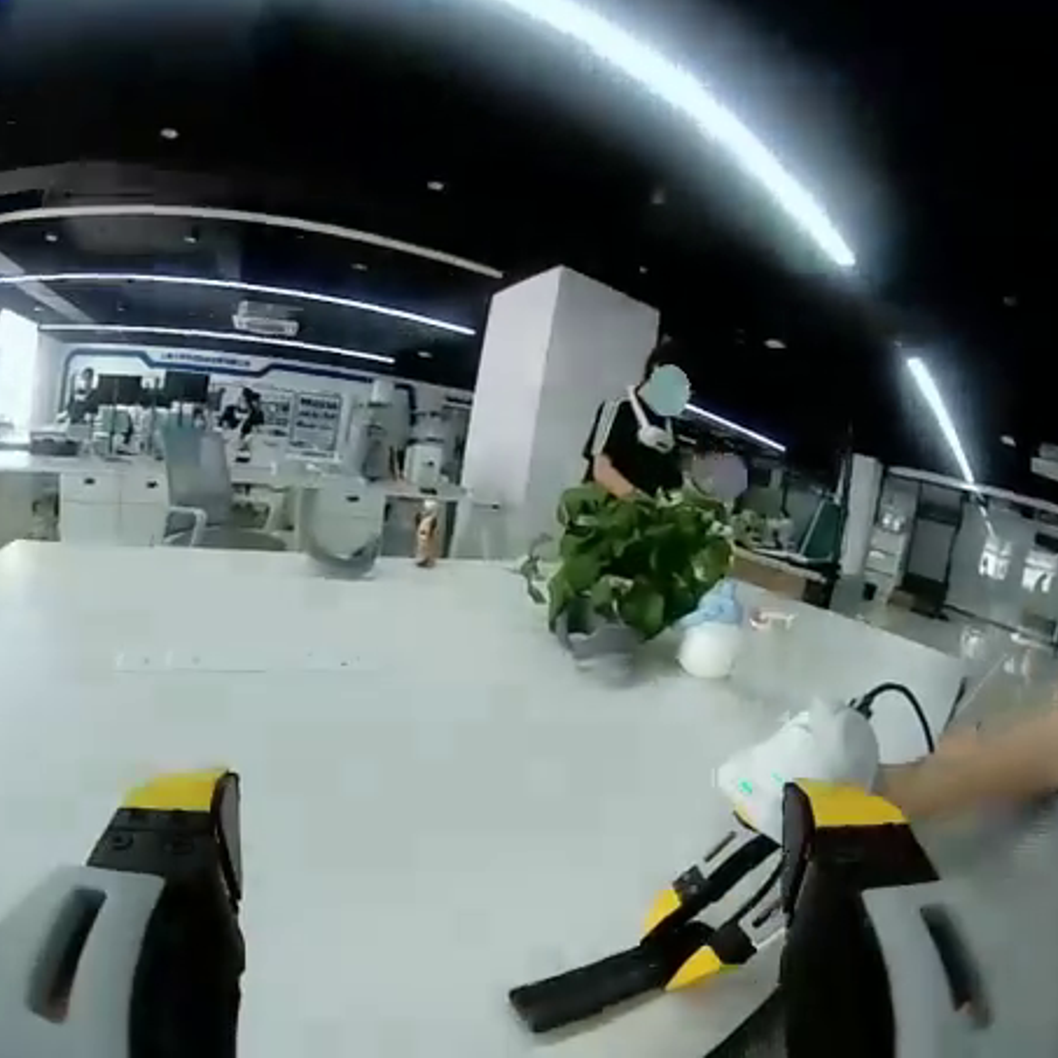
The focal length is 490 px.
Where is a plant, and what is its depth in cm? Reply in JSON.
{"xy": [638, 557], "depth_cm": 75.4}
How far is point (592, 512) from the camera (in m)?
0.855
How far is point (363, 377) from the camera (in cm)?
485.4
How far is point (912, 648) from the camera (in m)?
1.053
